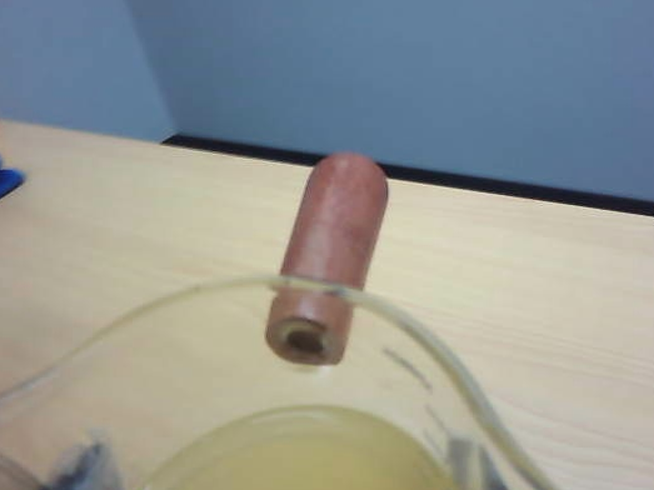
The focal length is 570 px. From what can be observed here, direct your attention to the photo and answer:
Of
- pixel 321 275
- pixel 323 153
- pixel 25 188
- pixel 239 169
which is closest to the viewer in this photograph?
pixel 321 275

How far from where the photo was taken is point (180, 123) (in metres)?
2.618

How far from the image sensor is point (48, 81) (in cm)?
214.0

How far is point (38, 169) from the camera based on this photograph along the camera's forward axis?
76.1 cm

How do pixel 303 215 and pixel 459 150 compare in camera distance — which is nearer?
pixel 303 215

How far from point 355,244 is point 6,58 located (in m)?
2.296

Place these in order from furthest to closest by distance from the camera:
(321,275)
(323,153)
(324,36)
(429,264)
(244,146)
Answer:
(244,146)
(323,153)
(324,36)
(429,264)
(321,275)

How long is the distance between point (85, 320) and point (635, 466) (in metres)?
0.404

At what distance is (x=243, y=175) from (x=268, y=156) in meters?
1.822

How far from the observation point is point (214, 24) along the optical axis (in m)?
2.111

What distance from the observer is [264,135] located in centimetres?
236.4

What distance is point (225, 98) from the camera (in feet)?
7.671

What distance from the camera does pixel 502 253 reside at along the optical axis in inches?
17.64

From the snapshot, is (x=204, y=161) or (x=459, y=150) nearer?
(x=204, y=161)

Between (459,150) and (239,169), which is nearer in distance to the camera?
(239,169)

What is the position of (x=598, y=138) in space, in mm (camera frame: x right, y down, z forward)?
(770, -304, 1595)

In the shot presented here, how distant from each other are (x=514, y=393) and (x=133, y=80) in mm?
2418

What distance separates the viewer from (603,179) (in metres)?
1.671

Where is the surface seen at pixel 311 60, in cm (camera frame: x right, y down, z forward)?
(-5.2, -64.4, 196.9)

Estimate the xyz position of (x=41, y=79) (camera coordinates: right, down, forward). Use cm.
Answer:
(-105.4, -61.4, 211.9)

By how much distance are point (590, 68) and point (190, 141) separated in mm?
1774

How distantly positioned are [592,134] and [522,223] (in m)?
1.304

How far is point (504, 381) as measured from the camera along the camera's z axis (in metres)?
0.349
